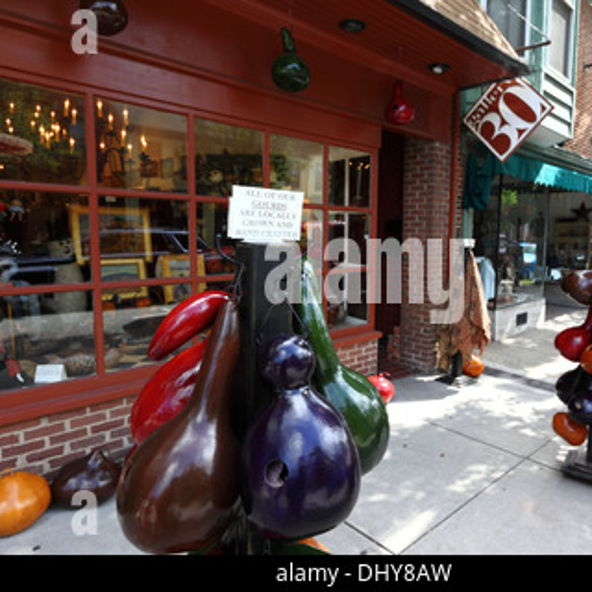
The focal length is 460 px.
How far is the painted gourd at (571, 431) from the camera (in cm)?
343.9
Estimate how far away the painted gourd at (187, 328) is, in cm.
104.9
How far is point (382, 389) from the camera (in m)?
2.92
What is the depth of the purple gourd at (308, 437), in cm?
85.1
